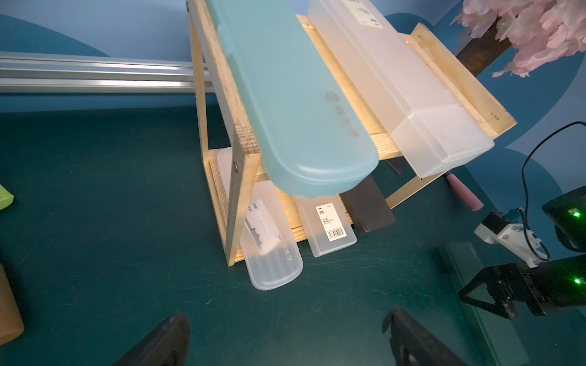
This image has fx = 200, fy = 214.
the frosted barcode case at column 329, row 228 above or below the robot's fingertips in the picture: above
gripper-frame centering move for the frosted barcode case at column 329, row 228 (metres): 0.058 right, 0.090 down
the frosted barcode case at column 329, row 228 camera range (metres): 0.301
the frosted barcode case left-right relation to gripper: right
